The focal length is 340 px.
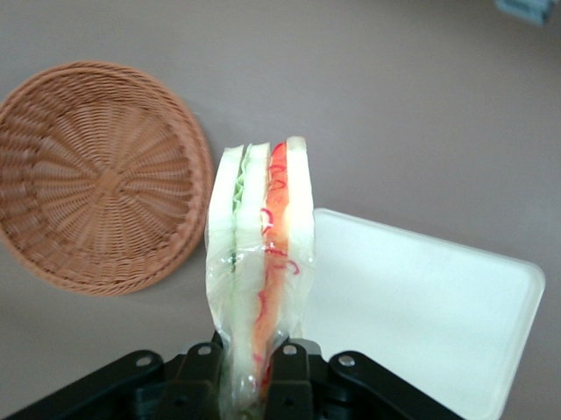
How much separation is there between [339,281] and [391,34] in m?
0.356

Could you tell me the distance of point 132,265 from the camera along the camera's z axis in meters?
0.463

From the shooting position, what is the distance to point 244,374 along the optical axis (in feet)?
0.389

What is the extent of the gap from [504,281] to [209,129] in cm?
48.6

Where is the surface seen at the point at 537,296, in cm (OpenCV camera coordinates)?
(38.3, 12.3, 50.8)

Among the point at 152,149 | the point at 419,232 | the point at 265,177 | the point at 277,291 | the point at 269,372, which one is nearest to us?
the point at 269,372

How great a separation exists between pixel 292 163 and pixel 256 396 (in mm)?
114

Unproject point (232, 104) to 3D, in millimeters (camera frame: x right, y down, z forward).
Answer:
(-70, -153, 472)

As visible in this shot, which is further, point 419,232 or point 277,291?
point 419,232

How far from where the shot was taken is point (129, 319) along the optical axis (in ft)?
1.626

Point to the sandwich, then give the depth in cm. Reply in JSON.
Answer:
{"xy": [263, 255], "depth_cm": 14.6}

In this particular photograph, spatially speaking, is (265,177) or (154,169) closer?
(265,177)

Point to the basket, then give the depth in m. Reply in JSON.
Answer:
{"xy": [95, 175], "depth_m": 0.461}

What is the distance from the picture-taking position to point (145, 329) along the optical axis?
498mm

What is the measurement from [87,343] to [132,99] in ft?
1.174

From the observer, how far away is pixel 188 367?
10.7cm

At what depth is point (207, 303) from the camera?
497mm

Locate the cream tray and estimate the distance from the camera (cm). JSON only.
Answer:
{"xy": [421, 315], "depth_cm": 50.4}

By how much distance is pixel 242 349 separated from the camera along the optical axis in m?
0.123

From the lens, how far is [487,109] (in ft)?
1.581
